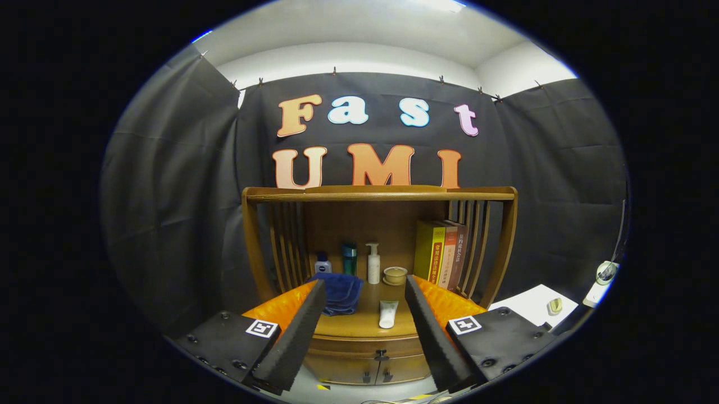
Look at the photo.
The distance between the camera and the counter near (359,325) comes out to 41.8 cm.
From where the picture was taken, the surface at (241,273) is about 90.3 cm away.
Seen from the camera, the surface at (299,224) lies at a depth of 66.4 cm.
The photo places the surface at (385,170) at a depth of 106.8 cm.
Comparing how far the surface at (401,284) and the surface at (377,181) are from the camera, the nearer is the surface at (401,284).
Out of the surface at (309,198) and the surface at (423,165), the one further from the camera is the surface at (423,165).
